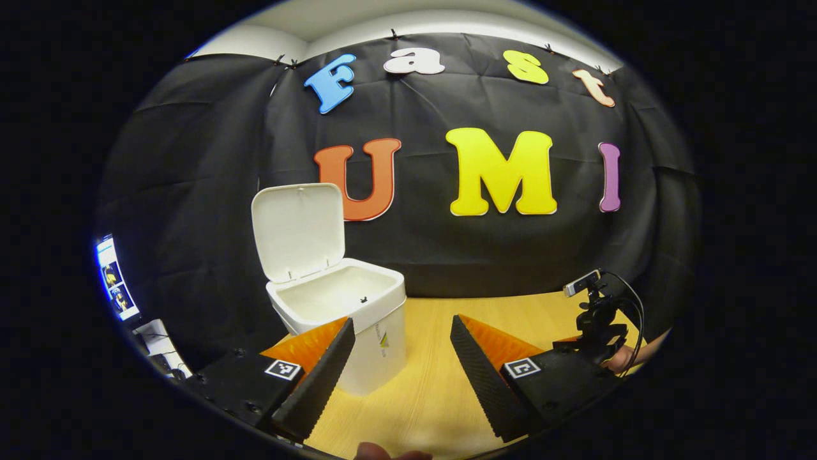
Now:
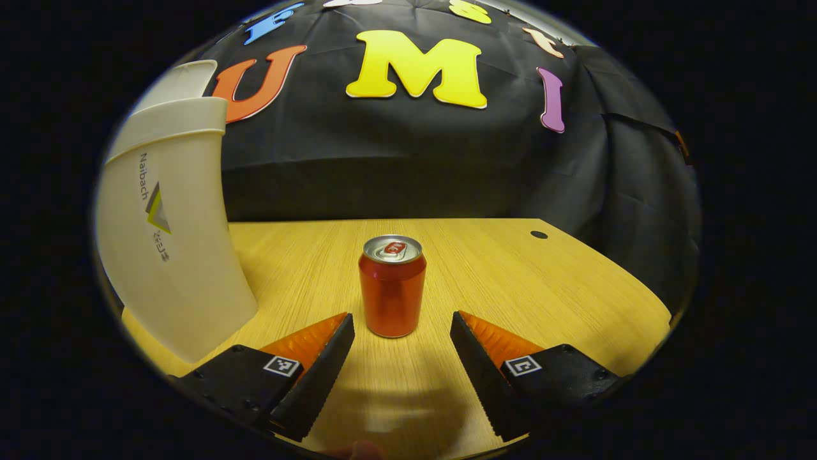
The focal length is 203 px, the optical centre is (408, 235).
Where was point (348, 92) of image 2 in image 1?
[452, 211]
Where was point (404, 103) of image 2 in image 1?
[494, 218]
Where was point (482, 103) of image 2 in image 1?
[553, 208]
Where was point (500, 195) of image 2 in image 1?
[562, 278]
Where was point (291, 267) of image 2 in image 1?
[420, 341]
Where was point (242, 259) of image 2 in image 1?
hidden
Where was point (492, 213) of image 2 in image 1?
[556, 291]
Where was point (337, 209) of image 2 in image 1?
[444, 293]
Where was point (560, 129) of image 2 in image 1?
[616, 207]
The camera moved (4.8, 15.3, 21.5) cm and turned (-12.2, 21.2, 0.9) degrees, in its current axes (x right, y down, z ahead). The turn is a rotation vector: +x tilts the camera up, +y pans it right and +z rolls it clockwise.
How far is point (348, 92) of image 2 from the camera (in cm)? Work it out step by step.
Same point in image 1: (452, 211)
Lens distortion: too large to triangulate
Depth ≈ 33.7 cm
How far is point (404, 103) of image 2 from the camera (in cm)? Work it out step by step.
Same point in image 1: (494, 218)
Lens distortion: too large to triangulate
Depth ≈ 37.1 cm
